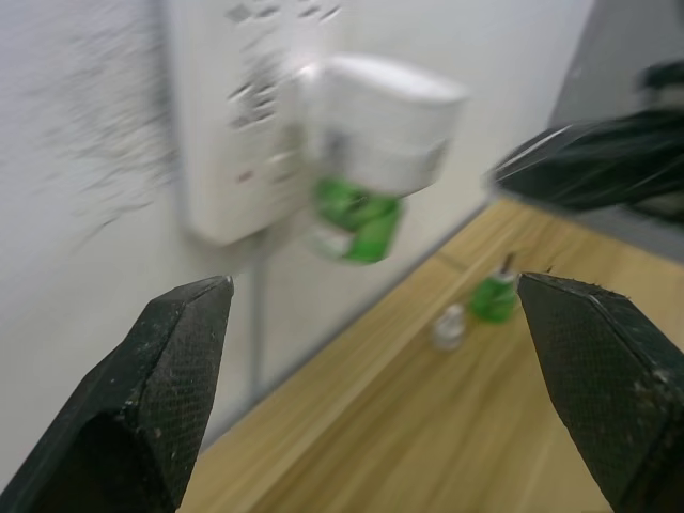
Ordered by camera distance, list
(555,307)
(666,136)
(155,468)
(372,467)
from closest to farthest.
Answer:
(155,468)
(555,307)
(666,136)
(372,467)

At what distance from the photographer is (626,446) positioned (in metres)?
0.064

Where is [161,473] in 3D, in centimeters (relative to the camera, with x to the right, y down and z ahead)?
(-2.7, 3.4, 6.4)

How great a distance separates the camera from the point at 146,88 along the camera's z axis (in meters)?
0.151

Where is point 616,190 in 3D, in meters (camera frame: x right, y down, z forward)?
(0.091, -0.021, 0.135)

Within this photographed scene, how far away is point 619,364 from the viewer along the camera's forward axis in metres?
0.067

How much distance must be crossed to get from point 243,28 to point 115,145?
0.063 metres

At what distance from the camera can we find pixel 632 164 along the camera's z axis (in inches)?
5.32

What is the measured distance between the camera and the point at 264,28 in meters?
0.151

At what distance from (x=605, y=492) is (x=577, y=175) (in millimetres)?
101

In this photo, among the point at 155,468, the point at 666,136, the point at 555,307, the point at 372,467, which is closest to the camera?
the point at 155,468

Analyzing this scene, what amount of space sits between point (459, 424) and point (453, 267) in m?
0.199

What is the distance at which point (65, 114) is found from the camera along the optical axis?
137 mm

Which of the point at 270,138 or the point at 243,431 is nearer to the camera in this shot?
the point at 270,138

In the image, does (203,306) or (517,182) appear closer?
(203,306)

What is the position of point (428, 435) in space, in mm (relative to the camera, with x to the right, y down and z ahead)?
(77, 155, 359)

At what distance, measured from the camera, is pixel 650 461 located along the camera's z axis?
6.0cm

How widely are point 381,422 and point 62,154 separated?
1.022 feet

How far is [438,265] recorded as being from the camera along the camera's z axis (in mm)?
513

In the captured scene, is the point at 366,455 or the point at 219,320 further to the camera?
the point at 366,455

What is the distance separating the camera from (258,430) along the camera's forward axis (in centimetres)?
33.8

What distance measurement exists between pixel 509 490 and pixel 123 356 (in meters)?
0.358

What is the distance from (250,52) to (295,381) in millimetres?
286
